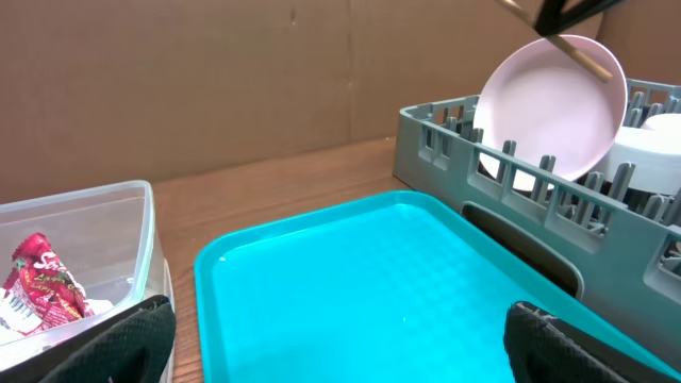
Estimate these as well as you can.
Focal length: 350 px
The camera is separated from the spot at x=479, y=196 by 40.1 centimeters.
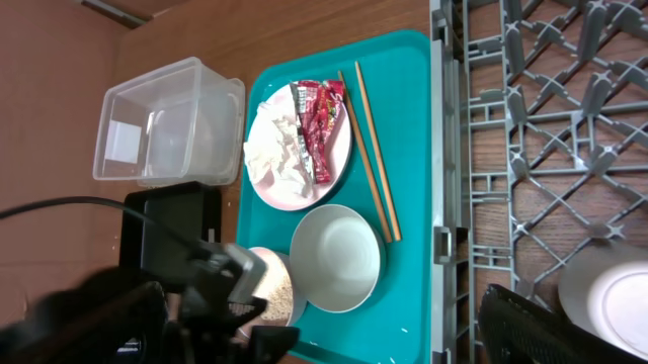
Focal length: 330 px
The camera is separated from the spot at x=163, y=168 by 68.2 centimeters.
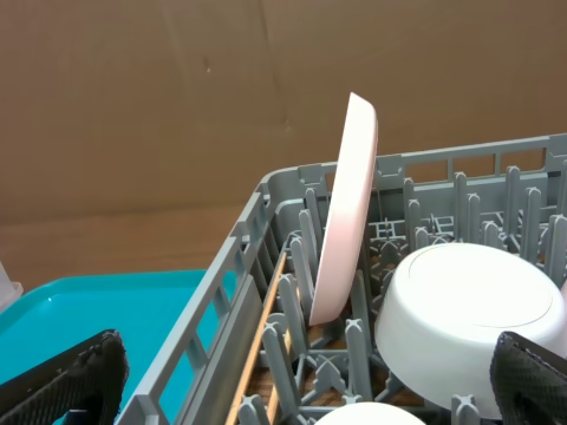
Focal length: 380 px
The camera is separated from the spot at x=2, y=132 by 73.4 centimeters.
